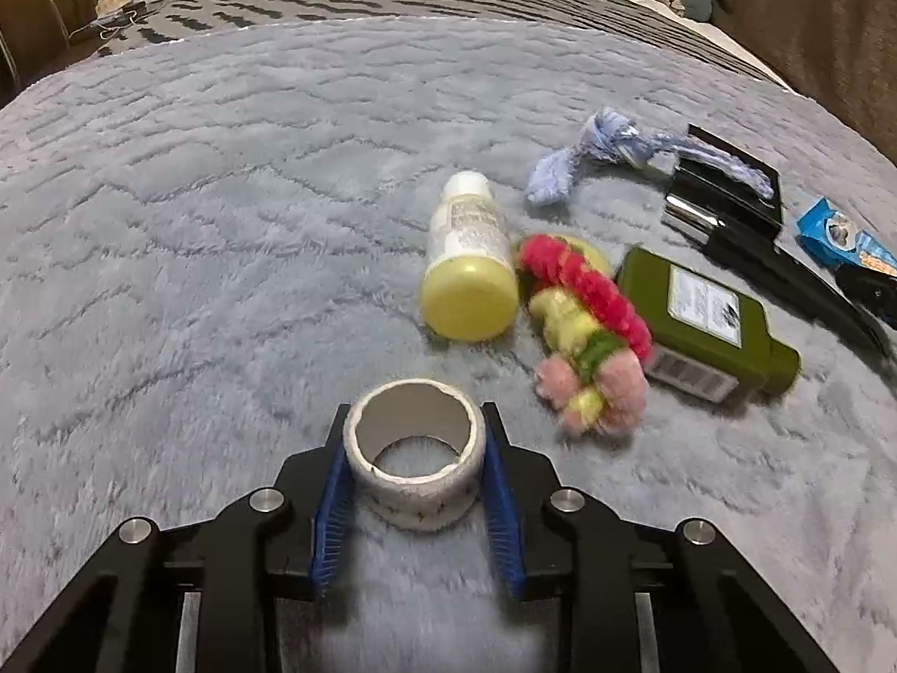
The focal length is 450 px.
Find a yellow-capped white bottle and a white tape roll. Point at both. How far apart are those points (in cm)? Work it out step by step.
Yellow-capped white bottle: at (469, 267), depth ~ 13.3 cm
White tape roll: at (415, 455), depth ~ 12.0 cm
Gap in the image plane ~ 5.6 cm
Depth gap = 13.3 - 12.0 = 1.3 cm
Distance = sqrt(gap in the image plane**2 + depth gap**2) = sqrt(5.6**2 + 1.3**2) = 5.7 cm
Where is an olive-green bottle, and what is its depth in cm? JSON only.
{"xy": [708, 332], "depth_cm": 12.5}
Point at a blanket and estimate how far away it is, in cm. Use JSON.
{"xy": [130, 274], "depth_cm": 15.9}
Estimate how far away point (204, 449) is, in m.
0.113
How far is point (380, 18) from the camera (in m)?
0.482
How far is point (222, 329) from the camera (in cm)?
14.4
